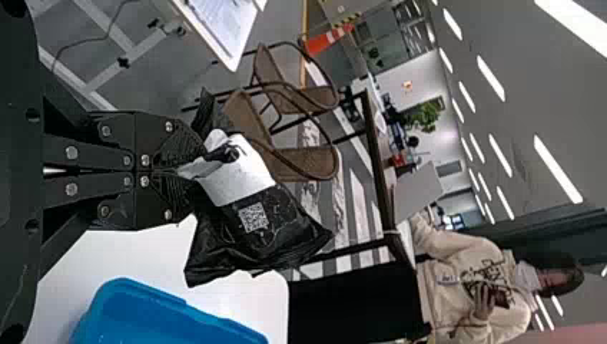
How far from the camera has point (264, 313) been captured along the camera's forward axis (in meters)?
0.688

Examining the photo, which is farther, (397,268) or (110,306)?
(397,268)

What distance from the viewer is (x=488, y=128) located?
7.376 m

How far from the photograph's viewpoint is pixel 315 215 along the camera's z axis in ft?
10.140

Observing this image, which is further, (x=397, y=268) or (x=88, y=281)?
(x=397, y=268)

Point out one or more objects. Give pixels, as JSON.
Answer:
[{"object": "white label", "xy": [242, 181]}]

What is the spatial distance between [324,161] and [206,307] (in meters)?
1.155

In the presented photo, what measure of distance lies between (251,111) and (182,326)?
133.6 centimetres

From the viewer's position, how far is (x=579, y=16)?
8.712ft

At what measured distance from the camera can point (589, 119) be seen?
130.36 inches

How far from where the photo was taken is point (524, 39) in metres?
4.051

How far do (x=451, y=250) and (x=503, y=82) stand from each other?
16.514 ft

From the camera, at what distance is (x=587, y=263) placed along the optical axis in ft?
4.918

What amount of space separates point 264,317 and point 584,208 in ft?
5.721

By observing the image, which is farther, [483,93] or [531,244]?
[483,93]

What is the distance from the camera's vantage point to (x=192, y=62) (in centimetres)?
208.6

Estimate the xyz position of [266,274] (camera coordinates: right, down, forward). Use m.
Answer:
(-0.089, 0.250, 0.746)

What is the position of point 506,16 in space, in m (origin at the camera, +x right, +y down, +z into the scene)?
(2.867, -2.191, 4.351)
